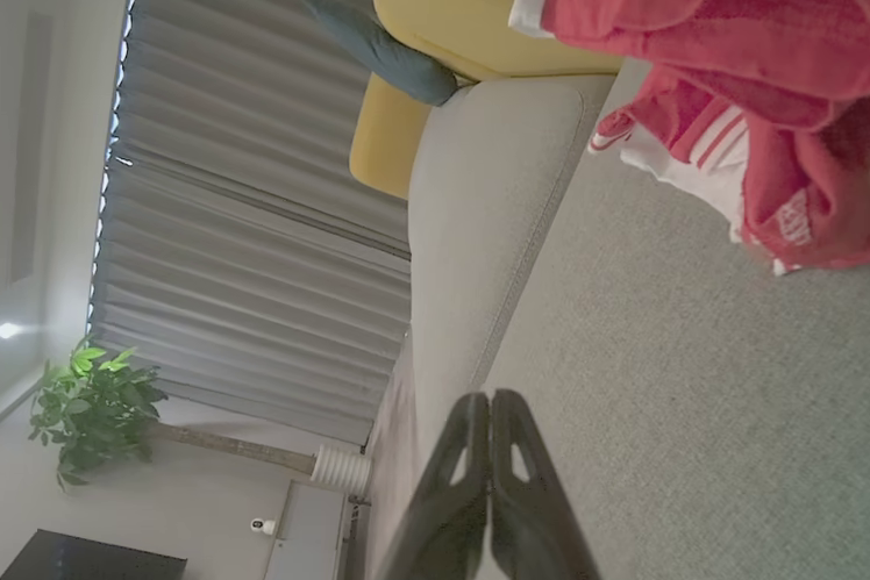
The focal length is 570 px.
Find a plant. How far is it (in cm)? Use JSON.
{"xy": [98, 395], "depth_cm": 320.6}
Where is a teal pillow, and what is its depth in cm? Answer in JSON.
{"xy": [408, 70], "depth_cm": 170.2}
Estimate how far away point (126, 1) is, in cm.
306.9
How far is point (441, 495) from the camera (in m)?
0.078
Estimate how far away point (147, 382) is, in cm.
338.3
